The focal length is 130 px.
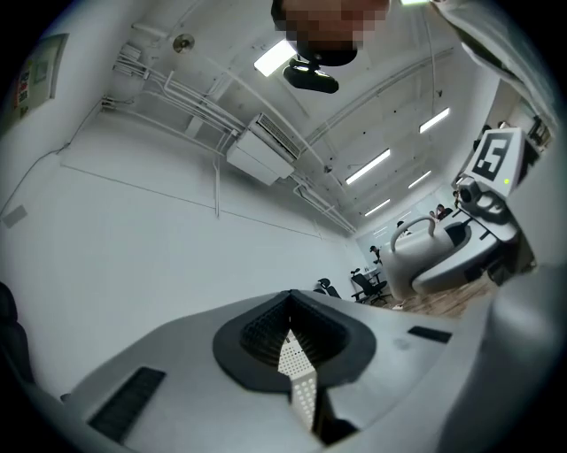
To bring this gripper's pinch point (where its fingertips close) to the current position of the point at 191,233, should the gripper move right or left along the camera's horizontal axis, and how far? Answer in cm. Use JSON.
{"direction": "left", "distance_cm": 81.7}

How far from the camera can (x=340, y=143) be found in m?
2.78

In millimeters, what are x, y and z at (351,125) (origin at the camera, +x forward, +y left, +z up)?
(2365, -1467, 2229)

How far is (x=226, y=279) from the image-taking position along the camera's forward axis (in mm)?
1070

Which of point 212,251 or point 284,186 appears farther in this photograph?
point 284,186

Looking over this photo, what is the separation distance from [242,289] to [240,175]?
174.9 centimetres

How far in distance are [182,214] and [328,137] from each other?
3050mm

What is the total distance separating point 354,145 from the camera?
113.85 inches

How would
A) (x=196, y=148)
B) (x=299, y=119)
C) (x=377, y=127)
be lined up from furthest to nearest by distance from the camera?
(x=377, y=127) → (x=299, y=119) → (x=196, y=148)

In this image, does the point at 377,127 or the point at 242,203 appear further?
the point at 377,127

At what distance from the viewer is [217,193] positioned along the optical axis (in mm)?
1445

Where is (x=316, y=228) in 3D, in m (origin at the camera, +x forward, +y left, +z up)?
(3.461, -0.843, -0.071)

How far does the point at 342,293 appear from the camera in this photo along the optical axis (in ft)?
8.69

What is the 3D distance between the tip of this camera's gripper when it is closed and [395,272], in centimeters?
13.0

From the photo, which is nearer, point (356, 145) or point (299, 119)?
point (299, 119)

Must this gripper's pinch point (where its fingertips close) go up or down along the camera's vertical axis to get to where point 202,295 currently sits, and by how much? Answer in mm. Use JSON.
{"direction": "down", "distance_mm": 473}

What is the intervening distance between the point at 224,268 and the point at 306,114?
2.60 meters

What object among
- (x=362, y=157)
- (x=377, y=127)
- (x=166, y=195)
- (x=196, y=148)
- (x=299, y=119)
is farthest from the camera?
(x=362, y=157)

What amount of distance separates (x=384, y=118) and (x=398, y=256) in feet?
13.38

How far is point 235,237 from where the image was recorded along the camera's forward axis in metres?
1.39

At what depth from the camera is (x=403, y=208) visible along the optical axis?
499.1 cm

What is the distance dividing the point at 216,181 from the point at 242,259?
0.99 m

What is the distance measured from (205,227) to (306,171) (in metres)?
2.96

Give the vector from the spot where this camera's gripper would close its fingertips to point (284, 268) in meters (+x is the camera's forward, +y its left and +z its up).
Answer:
(1.619, 0.005, -0.512)

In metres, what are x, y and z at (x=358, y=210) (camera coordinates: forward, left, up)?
(5.980, -3.557, 0.770)

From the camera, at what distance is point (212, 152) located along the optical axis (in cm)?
180.8

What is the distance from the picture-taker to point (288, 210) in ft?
9.05
